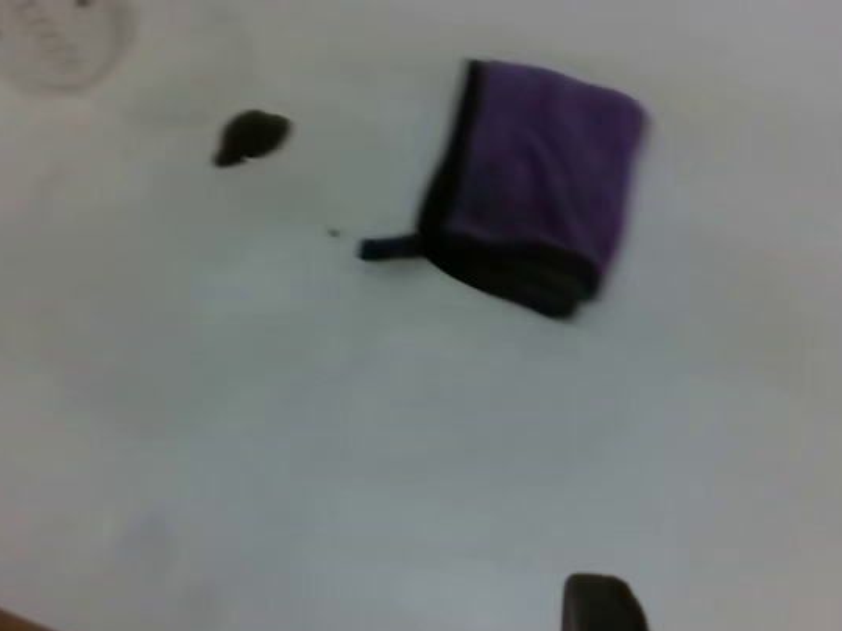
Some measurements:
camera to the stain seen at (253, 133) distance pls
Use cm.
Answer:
approximately 54.3 centimetres
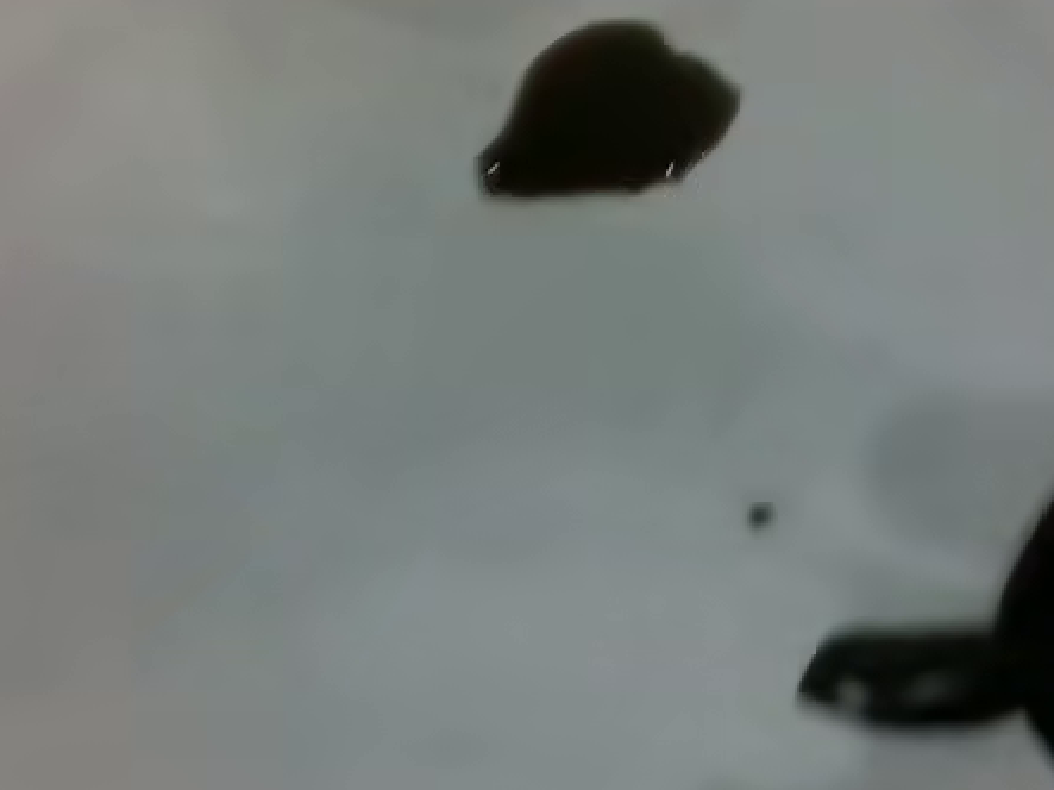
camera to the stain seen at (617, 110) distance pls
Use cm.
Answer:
approximately 27.8 centimetres
